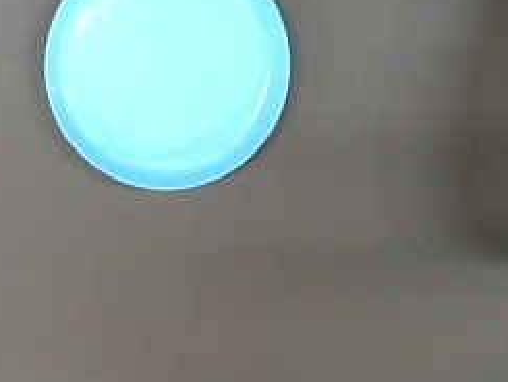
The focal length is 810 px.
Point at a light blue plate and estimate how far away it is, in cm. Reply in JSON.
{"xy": [168, 52], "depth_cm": 61.1}
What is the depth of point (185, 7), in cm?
60.4
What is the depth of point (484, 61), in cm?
62.0
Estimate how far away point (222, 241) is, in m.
0.646
